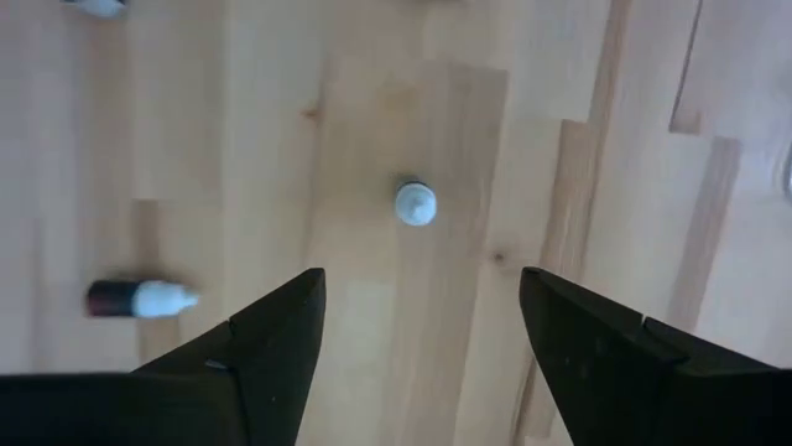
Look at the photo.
Input: distance from camera to the white cap located at (416, 200)?
A) 3.9 inches
B) 6.5 inches
C) 1.4 inches
D) 2.3 inches
Output: B
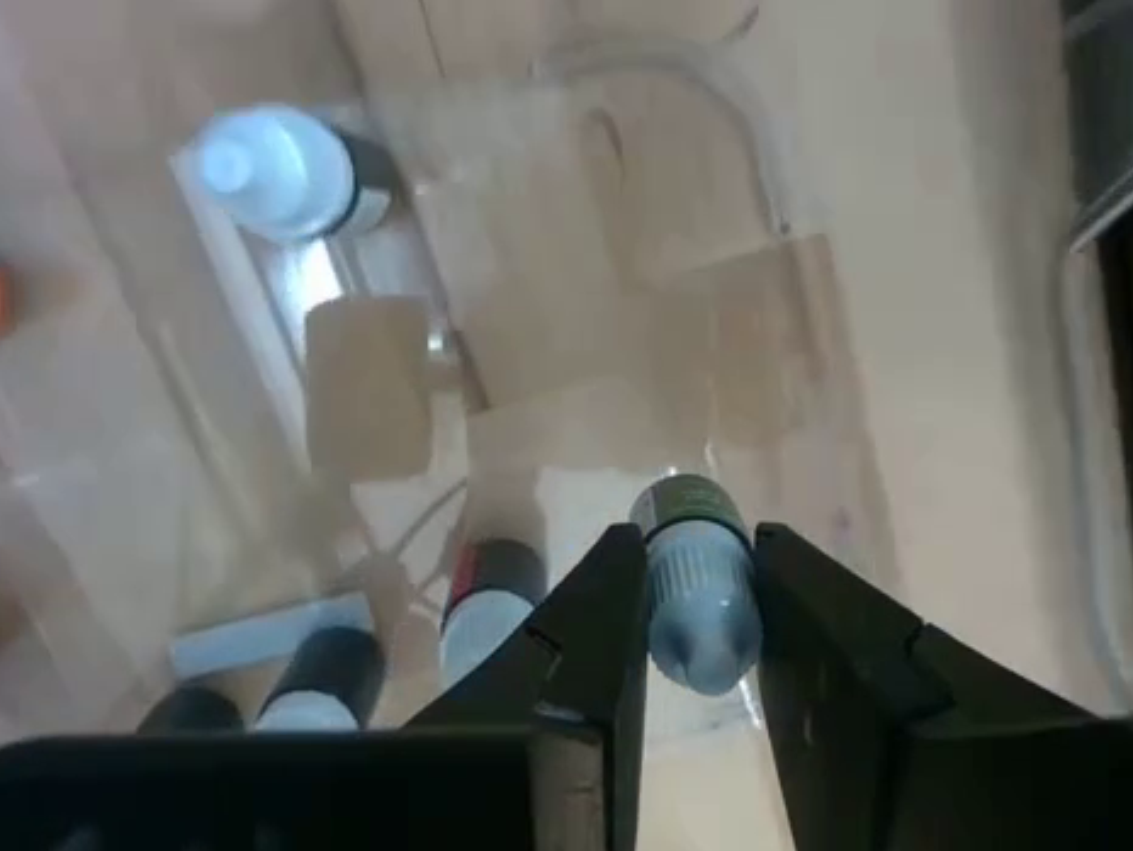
Input: distance from camera to the white cap located at (271, 159)?
A) 1.9 inches
B) 0.9 inches
C) 4.0 inches
Output: C
